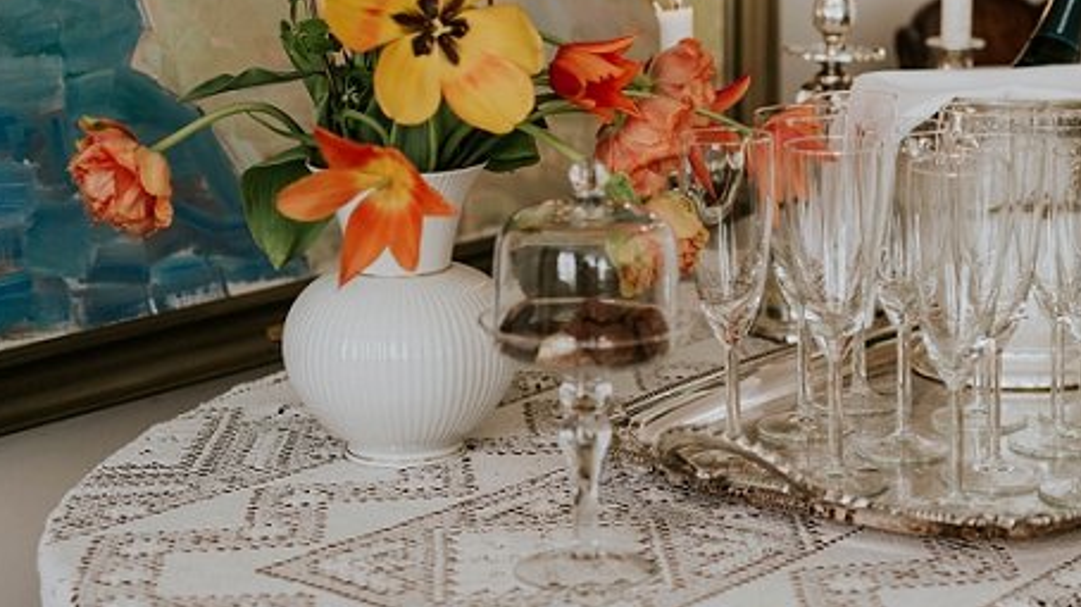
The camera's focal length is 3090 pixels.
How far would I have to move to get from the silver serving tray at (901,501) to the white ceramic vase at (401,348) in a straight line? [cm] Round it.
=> 32 cm
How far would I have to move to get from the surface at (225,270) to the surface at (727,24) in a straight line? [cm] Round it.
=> 61 cm
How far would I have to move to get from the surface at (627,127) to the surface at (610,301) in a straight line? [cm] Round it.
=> 20 cm
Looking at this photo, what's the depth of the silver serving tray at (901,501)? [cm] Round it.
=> 178 cm
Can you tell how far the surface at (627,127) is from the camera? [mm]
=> 1886 mm
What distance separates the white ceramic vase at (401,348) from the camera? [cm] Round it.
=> 187 cm
